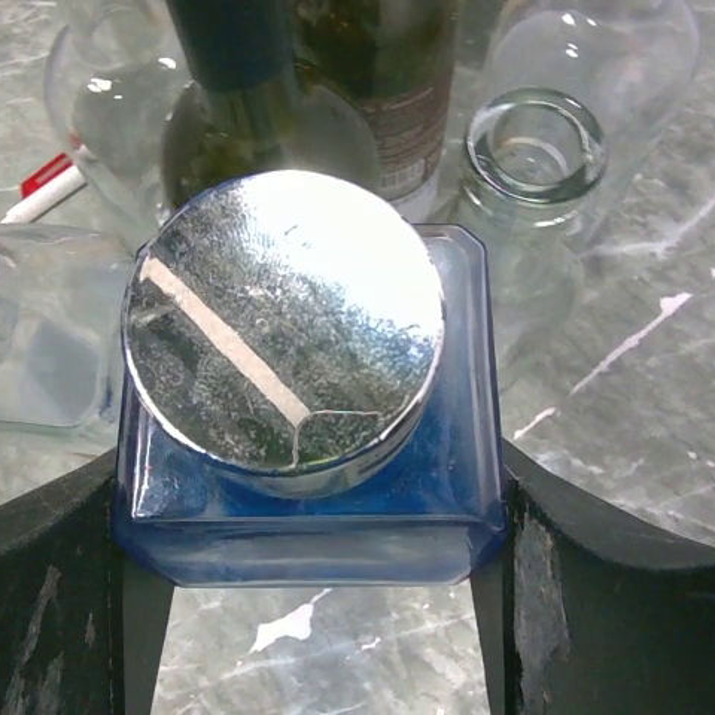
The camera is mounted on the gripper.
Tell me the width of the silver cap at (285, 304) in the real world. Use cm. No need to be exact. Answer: 4 cm wide.
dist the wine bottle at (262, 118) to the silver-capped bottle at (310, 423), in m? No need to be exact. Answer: Around 0.13 m.
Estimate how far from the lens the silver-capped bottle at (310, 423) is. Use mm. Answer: I'd say 74 mm.
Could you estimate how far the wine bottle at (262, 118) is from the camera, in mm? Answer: The camera is 175 mm from the wine bottle at (262, 118).
